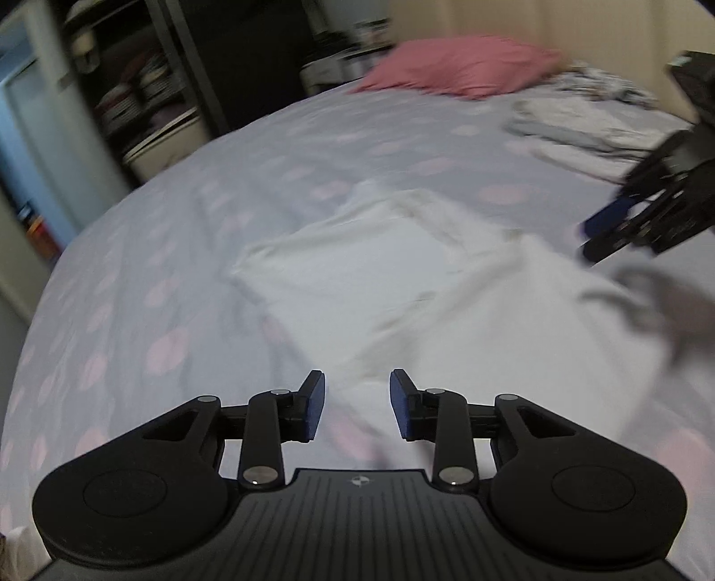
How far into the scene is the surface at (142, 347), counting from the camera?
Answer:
0.363 m
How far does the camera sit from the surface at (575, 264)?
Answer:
0.320 m
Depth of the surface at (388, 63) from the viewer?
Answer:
1.099 m
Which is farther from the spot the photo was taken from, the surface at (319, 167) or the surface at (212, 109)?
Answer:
the surface at (212, 109)
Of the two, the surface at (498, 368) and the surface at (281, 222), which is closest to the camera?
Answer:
the surface at (498, 368)
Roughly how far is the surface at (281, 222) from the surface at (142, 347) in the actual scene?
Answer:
0.279 m
